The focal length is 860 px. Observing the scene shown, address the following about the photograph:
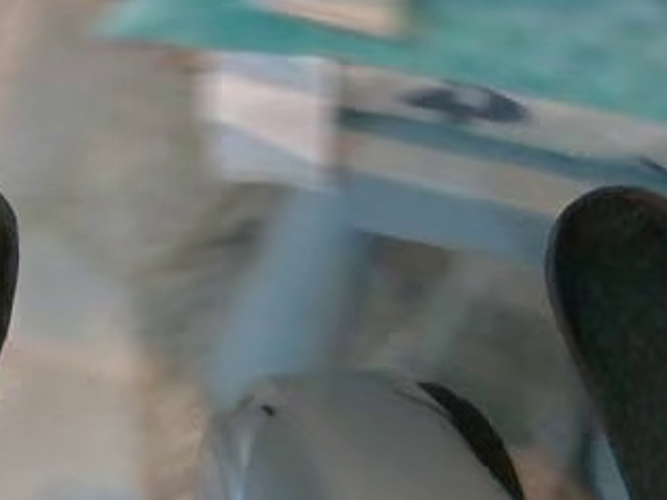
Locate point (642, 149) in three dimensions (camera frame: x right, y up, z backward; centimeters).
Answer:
(11.4, 3.8, -32.7)

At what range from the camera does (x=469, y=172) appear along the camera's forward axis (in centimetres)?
34.4

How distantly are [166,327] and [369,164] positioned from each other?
322 mm

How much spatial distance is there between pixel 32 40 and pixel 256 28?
0.57m

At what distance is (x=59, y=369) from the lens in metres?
0.60

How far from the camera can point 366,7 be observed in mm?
279

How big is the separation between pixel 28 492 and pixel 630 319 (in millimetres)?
540

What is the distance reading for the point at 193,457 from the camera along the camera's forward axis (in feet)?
1.92

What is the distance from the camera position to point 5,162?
2.364 ft

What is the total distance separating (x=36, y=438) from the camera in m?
0.57

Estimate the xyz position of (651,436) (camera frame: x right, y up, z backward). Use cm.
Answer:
(3.0, -1.7, -8.7)

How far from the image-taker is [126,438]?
0.58 meters

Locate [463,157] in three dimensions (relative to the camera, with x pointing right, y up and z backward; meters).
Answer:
(0.051, 0.037, -0.342)

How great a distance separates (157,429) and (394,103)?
0.35 meters

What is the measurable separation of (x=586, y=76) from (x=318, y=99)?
0.10m

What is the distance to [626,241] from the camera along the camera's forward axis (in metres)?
0.09

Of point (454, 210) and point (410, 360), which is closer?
point (454, 210)

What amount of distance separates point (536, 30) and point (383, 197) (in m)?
0.09

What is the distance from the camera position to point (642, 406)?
8.8 centimetres

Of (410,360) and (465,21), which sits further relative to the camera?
(410,360)
